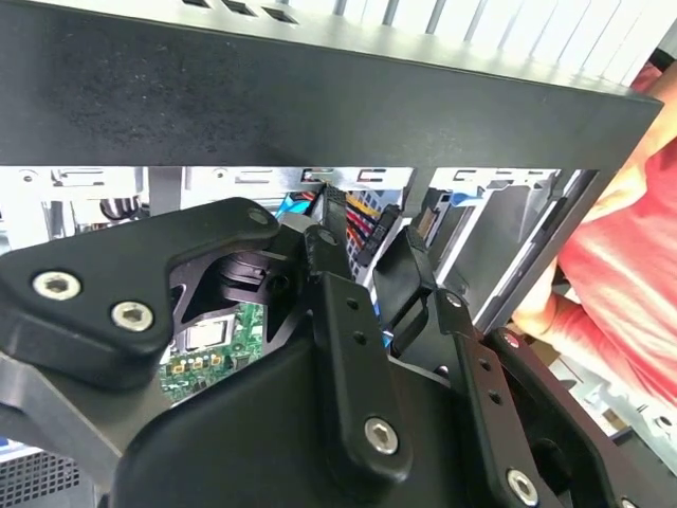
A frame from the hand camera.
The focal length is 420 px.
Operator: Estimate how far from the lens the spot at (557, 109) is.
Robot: 0.167 metres
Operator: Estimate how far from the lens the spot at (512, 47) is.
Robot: 0.362 metres
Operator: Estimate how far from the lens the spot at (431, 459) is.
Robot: 0.075 metres
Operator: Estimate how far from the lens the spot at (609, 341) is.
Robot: 0.718 metres
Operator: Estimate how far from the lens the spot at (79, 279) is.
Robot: 0.070 metres
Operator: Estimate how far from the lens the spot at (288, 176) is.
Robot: 0.139 metres
